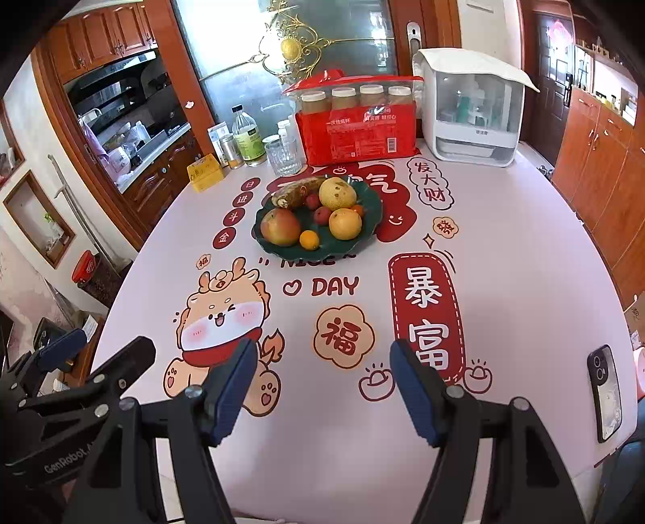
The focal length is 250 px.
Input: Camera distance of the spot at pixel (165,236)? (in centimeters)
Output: I'd say 55.5cm.
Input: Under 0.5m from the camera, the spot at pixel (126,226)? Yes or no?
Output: no
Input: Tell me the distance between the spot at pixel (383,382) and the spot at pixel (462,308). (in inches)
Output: Around 6.0in.
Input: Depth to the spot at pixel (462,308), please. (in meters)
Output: 0.306m or so.
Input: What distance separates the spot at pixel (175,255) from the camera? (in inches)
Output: Maybe 19.5in.
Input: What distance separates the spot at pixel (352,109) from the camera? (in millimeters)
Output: Estimated at 456mm.
